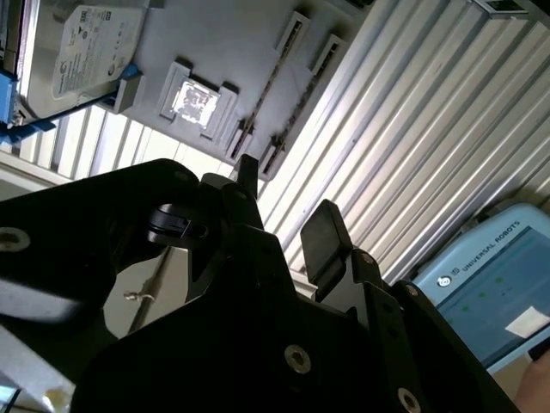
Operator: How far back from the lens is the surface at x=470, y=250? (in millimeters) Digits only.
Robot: 385
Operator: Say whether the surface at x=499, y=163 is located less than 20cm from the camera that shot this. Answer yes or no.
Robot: no
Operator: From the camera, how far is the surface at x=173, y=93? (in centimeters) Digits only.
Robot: 31.7
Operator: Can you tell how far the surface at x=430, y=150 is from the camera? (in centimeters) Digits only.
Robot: 36.2
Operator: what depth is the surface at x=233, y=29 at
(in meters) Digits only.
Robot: 0.299
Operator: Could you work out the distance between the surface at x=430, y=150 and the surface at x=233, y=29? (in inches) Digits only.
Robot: 9.2
